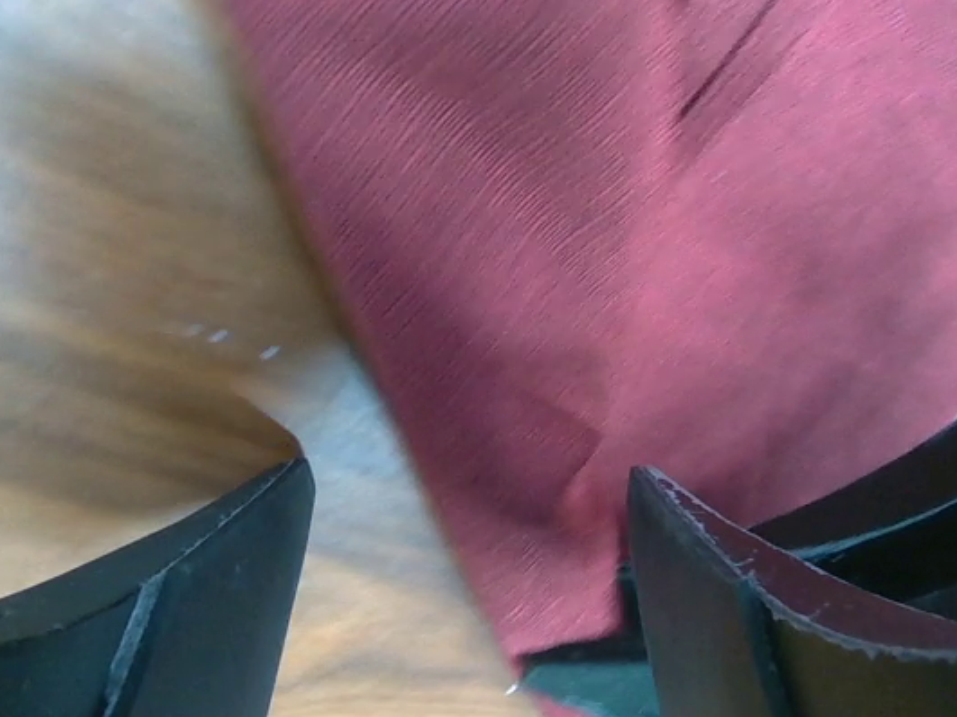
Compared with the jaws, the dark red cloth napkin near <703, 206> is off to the right.
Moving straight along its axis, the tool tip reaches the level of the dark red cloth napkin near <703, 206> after 5.4 cm.
